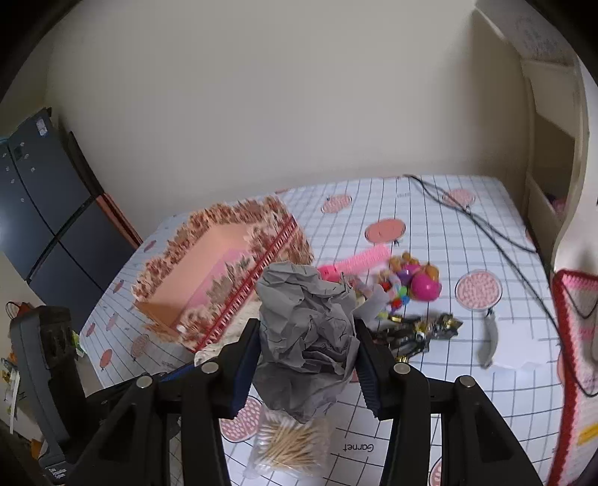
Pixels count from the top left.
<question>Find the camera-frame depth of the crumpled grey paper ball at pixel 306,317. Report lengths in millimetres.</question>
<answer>101</answer>
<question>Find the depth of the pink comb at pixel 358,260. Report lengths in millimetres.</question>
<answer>313</answer>
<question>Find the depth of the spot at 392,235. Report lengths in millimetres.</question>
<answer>351</answer>
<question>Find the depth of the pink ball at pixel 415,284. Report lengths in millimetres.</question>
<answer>241</answer>
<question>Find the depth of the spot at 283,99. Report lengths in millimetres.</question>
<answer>450</answer>
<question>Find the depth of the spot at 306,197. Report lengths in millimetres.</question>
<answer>542</answer>
